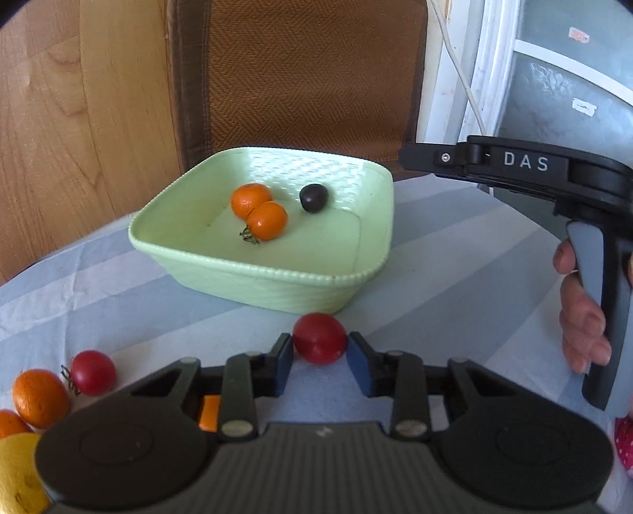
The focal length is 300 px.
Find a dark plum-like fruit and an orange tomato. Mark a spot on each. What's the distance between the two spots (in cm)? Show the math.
Dark plum-like fruit: pixel (315, 195), depth ≈ 25.9 cm
Orange tomato: pixel (247, 197), depth ≈ 24.1 cm
Difference in the image plane ≈ 5.8 cm
Depth difference = 25.9 - 24.1 = 1.8 cm
Distance = √(difference in the image plane² + depth difference²) = √(5.8² + 1.8²) = 6.1 cm
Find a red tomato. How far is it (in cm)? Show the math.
Location: (319, 338)
Opposite edges: (299, 318), (338, 357)
Span in the image = √((338 - 299)² + (357 - 318)²) = 55 px
Real span ≈ 2.7 cm
Distance = focal length · real span / span in the image = 300 · 2.7 / 55 = 14.7 cm
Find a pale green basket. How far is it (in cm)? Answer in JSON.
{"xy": [326, 254], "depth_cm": 23.4}
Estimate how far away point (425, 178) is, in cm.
38.9
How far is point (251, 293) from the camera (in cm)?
16.9
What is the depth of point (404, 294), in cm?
20.6
